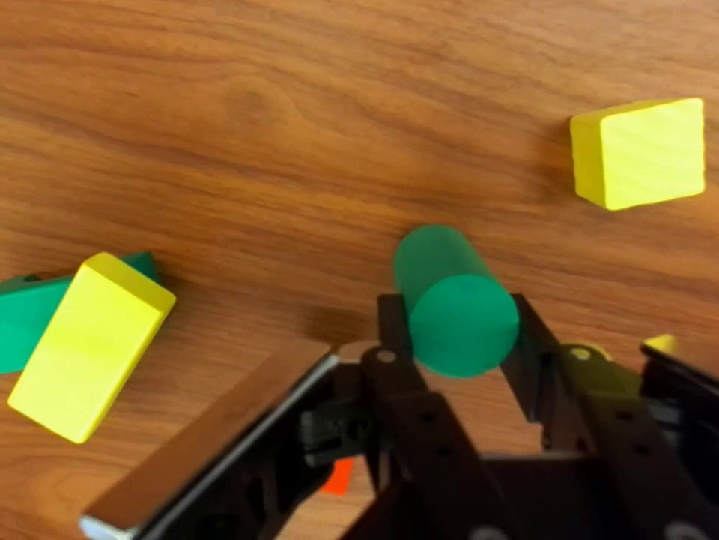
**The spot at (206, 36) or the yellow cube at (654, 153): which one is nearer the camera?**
the yellow cube at (654, 153)

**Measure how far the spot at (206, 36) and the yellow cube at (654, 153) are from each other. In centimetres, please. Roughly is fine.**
15 centimetres

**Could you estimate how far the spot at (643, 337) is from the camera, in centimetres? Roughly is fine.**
21 centimetres

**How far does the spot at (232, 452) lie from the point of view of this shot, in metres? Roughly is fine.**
0.09 metres

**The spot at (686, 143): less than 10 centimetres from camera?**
no

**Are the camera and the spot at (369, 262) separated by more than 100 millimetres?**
yes

